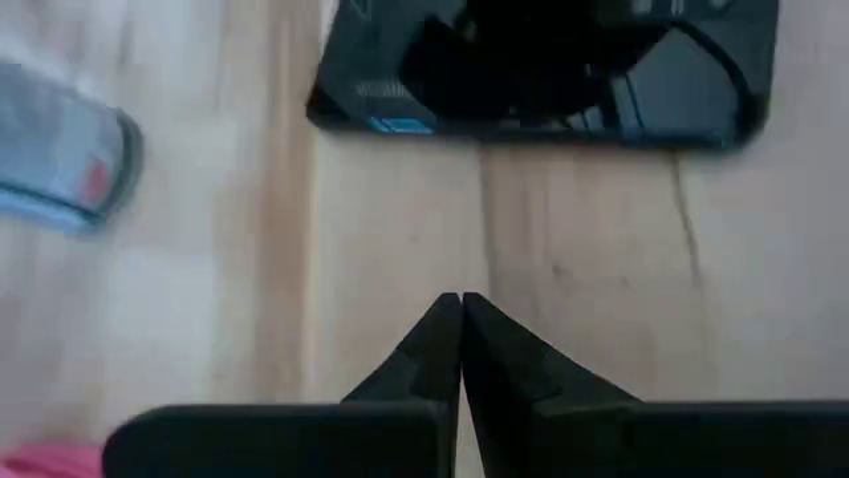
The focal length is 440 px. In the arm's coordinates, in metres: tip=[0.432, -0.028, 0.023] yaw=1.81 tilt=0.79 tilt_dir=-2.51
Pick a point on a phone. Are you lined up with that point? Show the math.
Phone: pixel (544, 67)
Going straight down, the gripper lands at: (486, 329)
Offset right in the image ≈ 0.026 m
Offset up in the image ≈ 0.083 m
Image right, in the arm's axes = (cos(yaw), sin(yaw)) = (cos(1.81), sin(1.81)) = (-0.237, 0.972)
Image up, in the arm's axes = (-sin(yaw), cos(yaw)) = (-0.972, -0.237)
Move = offset right × image right + offset up × image up = 0.026 × (-0.237, 0.972) + 0.083 × (-0.972, -0.237) = (-0.087, 0.006) m
New position = tip + move = (0.432, -0.028) + (-0.087, 0.006) = (0.345, -0.022) m
Length of the move = √((-0.087)² + 0.006²) = 0.087 m
Lined up (within 0.02 m)? 0.087 ≥ 0.02, so no
